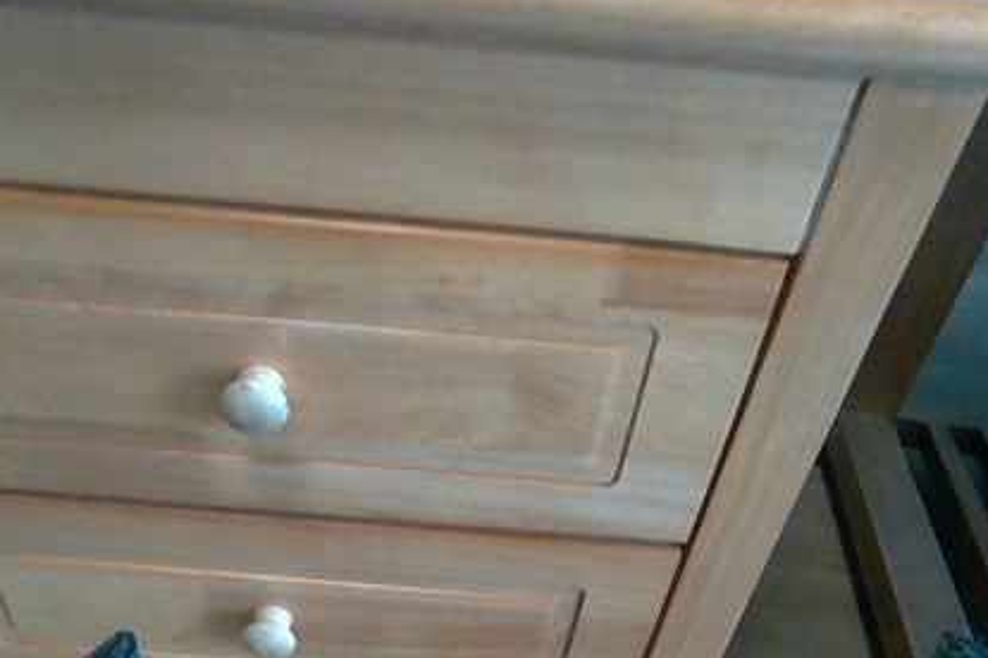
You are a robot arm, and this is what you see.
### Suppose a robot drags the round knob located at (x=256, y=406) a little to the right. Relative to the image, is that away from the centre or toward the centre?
toward the centre

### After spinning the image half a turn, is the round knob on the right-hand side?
yes

